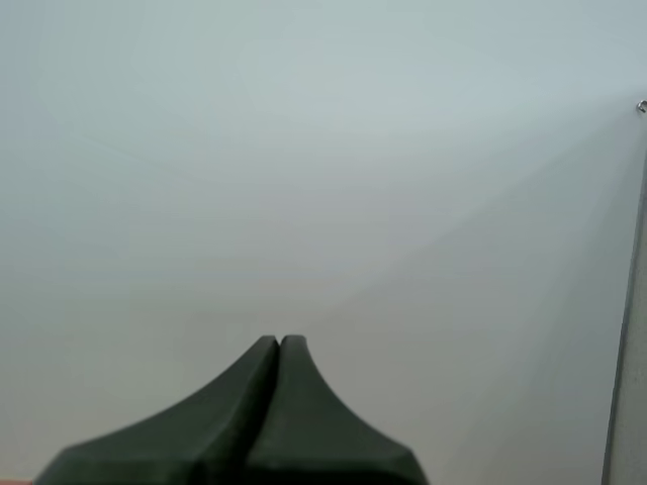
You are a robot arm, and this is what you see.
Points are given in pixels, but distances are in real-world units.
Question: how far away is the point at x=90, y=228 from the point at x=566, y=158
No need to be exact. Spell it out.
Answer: Sixty-eight centimetres

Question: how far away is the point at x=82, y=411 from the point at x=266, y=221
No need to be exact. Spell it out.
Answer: Forty-two centimetres

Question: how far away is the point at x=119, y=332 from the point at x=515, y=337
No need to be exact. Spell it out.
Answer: Fifty-nine centimetres

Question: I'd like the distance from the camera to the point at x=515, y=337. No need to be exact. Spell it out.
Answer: Fifty-seven centimetres

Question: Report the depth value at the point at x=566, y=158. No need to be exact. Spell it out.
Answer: Fifty-four centimetres

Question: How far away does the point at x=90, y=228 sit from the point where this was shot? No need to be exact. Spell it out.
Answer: Fifty-seven centimetres

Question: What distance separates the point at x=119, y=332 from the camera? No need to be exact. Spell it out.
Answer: Fifty-nine centimetres

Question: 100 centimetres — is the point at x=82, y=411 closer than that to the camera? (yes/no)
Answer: Yes

